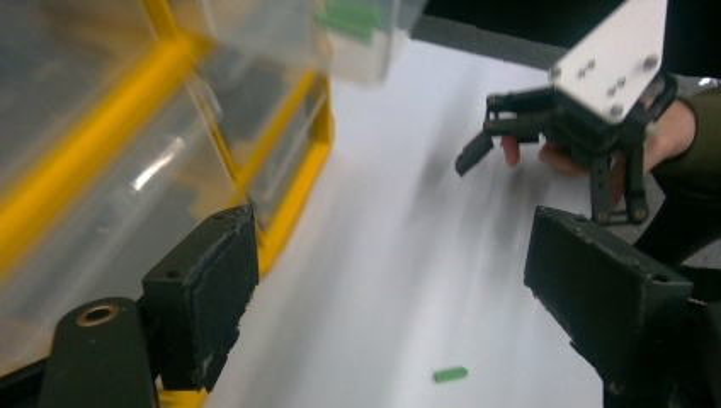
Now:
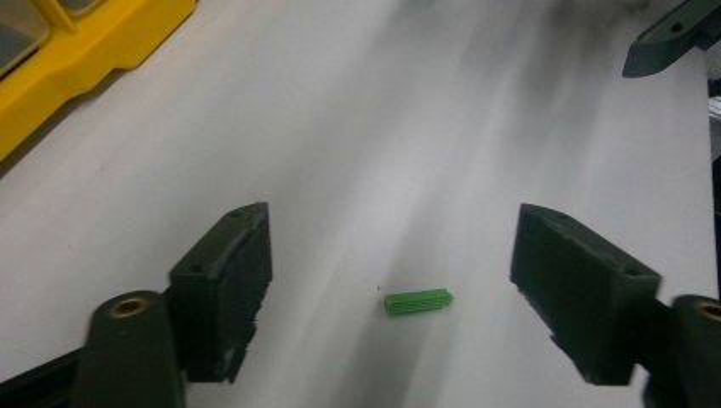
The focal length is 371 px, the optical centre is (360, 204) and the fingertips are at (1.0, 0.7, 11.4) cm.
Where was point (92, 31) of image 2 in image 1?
[271, 245]
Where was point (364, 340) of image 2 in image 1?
[426, 397]
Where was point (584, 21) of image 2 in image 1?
[529, 187]
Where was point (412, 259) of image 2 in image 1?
[445, 351]
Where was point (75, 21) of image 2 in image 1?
[265, 239]
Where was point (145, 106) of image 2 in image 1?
[295, 275]
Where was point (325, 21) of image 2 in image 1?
[380, 204]
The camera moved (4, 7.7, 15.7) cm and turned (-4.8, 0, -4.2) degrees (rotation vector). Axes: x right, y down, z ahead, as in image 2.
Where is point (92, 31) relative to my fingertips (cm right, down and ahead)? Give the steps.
In image 1: (271, 245)
Lens distortion: small
Corrected for the turn = (271, 245) rotated by (4.8, 0, 4.2) degrees = (270, 207)
Shift in x = 270 - 92 = 178 px
Pixels from centre = 270 - 360 = -90 px
Depth = (focal length · move right - pixels from centre · move ahead) / shift = (371 · 4 - (-90) · 15.7) / 178 = (1484 - (-1413)) / 178 = 2897 / 178 = 16.3 cm
Right of the camera ≈ -12.0 cm
Down from the camera ≈ -7.7 cm
Offset = (right, down, depth) - fingertips = (-12.0, -7.7, 16.3) - (1.0, 0.7, 11.4) = (-13.0, -8.4, 4.9) cm
Between the fingers? no
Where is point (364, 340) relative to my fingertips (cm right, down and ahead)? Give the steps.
In image 1: (426, 397)
Lens distortion: small
Corrected for the turn = (426, 397) rotated by (4.8, 0, 4.2) degrees = (411, 363)
Shift in x = 411 - 364 = 47 px
Pixels from centre = 411 - 360 = 51 px
Depth = (focal length · move right - pixels from centre · move ahead) / shift = (371 · 4 - 51 · 15.7) / 47 = (1484 - 800.7) / 47 = 683.3 / 47 = 14.5 cm
Right of the camera = (x - centre x) · depth / focal length = (364 - 360) · 14.5 / 371 = 0.2 cm
Down from the camera = (y - centre y) · depth / focal length = (340 - 204) · 14.5 / 371 = 5.3 cm
Offset = (right, down, depth) - fingertips = (0.2, 5.3, 14.5) - (1.0, 0.7, 11.4) = (-0.8, 4.6, 3.1) cm
Between the fingers? no
